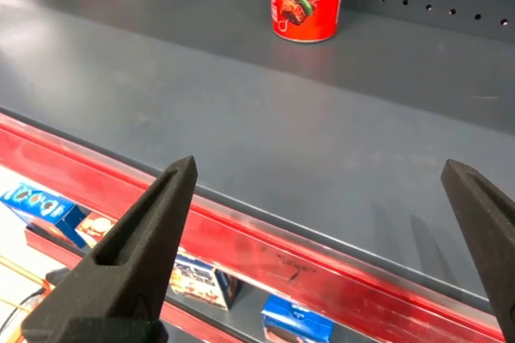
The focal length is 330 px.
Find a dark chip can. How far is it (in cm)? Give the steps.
Location: (303, 18)
Opposite edges: (272, 21), (337, 21)
Apparent size = 337 - 272 = 65 px
Real size ≈ 5.8 cm
Depth = focal length · real size / apparent size = 330 · 5.8 / 65 = 29.4 cm
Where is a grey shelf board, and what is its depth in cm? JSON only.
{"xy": [323, 127], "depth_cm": 22.2}
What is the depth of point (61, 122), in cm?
22.1
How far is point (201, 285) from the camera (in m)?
0.47
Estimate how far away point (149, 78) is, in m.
0.25
